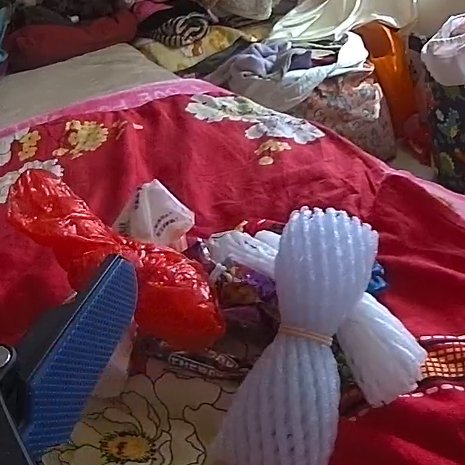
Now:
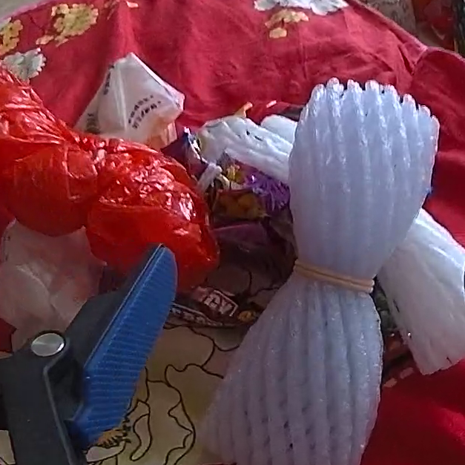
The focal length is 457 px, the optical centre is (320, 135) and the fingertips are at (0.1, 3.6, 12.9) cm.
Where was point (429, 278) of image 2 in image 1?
[373, 339]
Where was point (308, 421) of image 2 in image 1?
[289, 431]
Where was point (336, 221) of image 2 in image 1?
[305, 297]
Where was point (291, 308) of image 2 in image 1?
[276, 354]
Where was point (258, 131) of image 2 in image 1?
[253, 241]
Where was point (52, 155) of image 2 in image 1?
[109, 251]
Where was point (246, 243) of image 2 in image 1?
[244, 321]
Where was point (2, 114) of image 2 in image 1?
[70, 219]
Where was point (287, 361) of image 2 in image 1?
[273, 388]
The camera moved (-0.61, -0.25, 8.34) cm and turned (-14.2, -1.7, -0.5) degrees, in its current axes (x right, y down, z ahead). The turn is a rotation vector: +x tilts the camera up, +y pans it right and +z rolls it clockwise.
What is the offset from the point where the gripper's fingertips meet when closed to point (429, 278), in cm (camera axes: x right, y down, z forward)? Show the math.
Same point in image 1: (373, 339)
Lens distortion: too large to triangulate
Depth ≈ 15.7 cm
Right of the camera ≈ 3.9 cm
Down from the camera ≈ 5.2 cm
Offset = (right, down, depth) - fingertips = (3.9, 5.2, 15.7) - (0.1, 3.6, 12.9) = (3.8, 1.6, 2.8) cm
Would closing now pinch that exact spot? no
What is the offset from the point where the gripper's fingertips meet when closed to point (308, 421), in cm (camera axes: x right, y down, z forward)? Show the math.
Same point in image 1: (289, 431)
Lens distortion: too large to triangulate
Depth ≈ 12.3 cm
Right of the camera ≈ -0.4 cm
Down from the camera ≈ 9.0 cm
Offset = (right, down, depth) - fingertips = (-0.4, 9.0, 12.3) - (0.1, 3.6, 12.9) = (-0.5, 5.4, -0.6) cm
Would closing now pinch that exact spot? no
